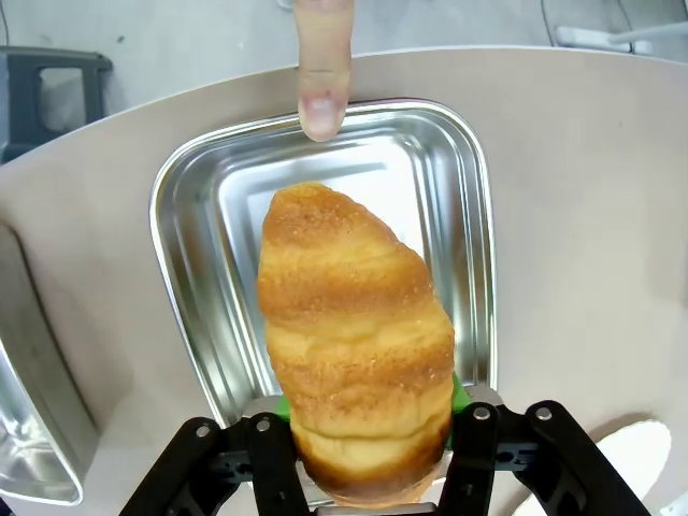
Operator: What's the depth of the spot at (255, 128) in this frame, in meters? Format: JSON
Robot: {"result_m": 0.126}
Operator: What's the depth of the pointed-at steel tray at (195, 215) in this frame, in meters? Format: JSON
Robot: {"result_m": 0.156}
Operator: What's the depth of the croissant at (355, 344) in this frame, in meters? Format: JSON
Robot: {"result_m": 0.097}
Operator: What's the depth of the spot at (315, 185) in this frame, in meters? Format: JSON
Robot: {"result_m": 0.106}
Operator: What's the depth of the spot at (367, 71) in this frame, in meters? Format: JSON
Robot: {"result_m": 0.172}
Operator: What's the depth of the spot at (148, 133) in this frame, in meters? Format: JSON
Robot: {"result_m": 0.168}
